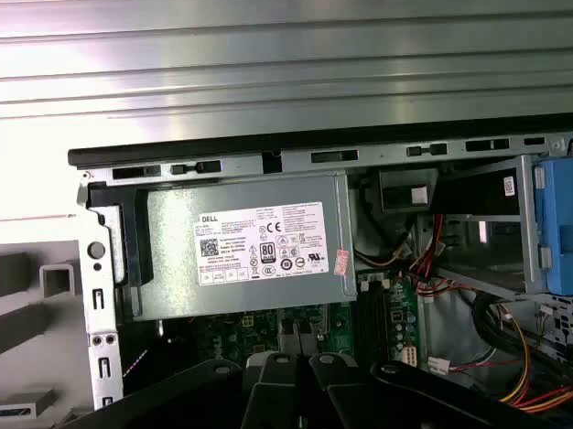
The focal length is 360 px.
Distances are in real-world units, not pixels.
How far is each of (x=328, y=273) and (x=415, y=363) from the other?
0.200m

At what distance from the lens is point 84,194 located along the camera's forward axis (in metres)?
0.199

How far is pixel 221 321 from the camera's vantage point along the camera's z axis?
0.353 meters

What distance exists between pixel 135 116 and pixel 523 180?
1.118 ft

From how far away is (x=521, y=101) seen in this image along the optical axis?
0.385 meters

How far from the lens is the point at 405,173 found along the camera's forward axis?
22.4 centimetres

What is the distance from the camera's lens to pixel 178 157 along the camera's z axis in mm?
203

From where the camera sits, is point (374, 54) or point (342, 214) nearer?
point (342, 214)

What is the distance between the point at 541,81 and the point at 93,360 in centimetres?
47.8

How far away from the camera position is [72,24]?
365 mm

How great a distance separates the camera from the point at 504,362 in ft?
1.204

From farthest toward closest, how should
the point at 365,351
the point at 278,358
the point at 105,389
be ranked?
the point at 365,351
the point at 105,389
the point at 278,358

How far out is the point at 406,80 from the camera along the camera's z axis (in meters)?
0.380

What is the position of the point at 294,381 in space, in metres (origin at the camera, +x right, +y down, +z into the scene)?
(0.002, 0.046, 0.098)

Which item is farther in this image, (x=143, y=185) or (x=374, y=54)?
(x=374, y=54)

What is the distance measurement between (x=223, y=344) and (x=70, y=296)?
162 mm

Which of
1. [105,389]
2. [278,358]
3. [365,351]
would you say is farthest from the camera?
[365,351]

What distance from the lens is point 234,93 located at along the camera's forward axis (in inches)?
14.62

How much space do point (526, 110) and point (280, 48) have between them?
0.269 metres

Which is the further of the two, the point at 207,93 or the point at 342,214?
the point at 207,93

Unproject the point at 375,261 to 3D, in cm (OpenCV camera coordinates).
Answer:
(8.7, 4.6, 35.3)

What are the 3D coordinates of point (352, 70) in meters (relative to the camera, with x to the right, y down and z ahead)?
(0.069, -0.149, 0.377)

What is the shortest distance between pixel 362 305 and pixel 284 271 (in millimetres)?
171
